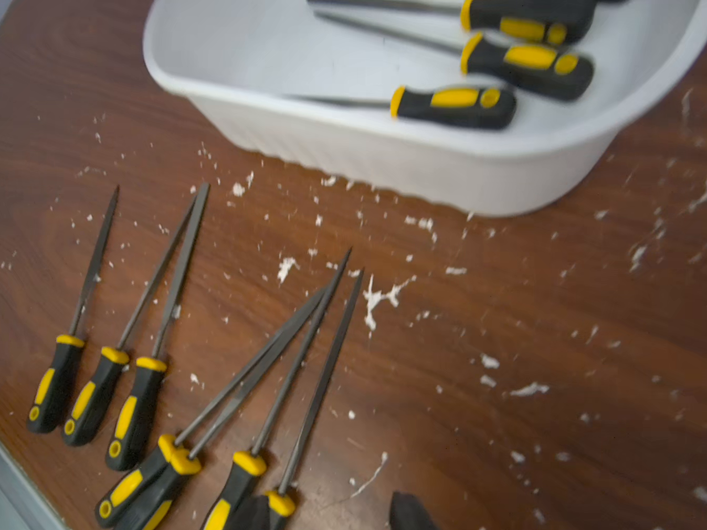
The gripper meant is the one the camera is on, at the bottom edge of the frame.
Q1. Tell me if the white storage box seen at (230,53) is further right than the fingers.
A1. No

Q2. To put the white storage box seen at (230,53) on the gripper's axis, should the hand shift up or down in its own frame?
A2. Up

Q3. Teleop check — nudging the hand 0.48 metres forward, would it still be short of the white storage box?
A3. No

